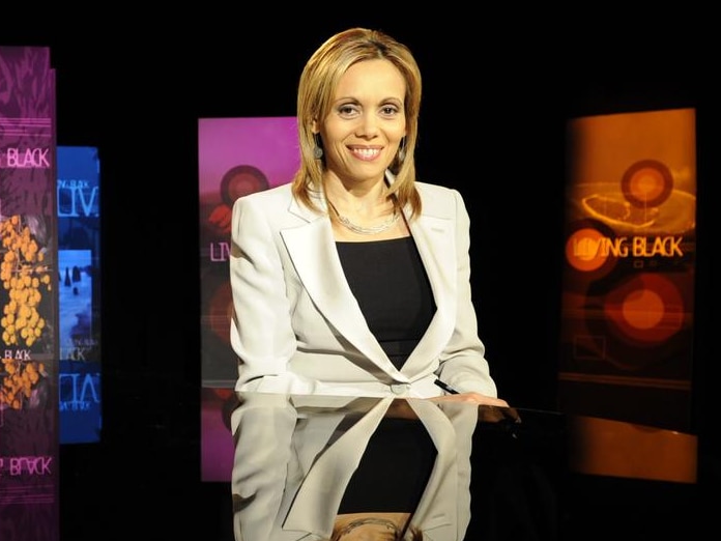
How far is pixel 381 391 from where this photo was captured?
1762mm

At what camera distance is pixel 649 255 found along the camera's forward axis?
15.8 ft

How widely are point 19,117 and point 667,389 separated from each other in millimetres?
3904

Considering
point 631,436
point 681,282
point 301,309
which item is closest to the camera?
point 631,436

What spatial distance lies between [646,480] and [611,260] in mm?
4129

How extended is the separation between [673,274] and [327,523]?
14.1ft

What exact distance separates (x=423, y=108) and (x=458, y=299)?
129 inches

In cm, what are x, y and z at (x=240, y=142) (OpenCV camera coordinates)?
(-75, -81, 538)

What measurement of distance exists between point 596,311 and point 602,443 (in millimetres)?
3882

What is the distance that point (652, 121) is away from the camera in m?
4.77

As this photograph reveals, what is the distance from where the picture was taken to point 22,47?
479cm

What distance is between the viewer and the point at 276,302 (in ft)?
5.76

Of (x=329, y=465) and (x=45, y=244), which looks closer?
(x=329, y=465)

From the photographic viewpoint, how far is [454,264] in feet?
6.17

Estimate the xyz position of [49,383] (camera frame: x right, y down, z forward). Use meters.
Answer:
(-0.70, 0.26, 1.92)

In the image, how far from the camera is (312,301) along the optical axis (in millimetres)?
1744

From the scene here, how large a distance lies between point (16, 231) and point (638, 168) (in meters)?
3.55

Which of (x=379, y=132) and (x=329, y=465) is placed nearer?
(x=329, y=465)

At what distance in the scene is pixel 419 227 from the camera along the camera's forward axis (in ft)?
6.21

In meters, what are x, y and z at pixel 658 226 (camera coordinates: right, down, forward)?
(1.66, -0.25, 4.79)

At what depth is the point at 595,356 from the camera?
500cm

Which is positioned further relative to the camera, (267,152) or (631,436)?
(267,152)

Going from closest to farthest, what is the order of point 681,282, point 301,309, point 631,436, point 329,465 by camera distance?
point 329,465 → point 631,436 → point 301,309 → point 681,282
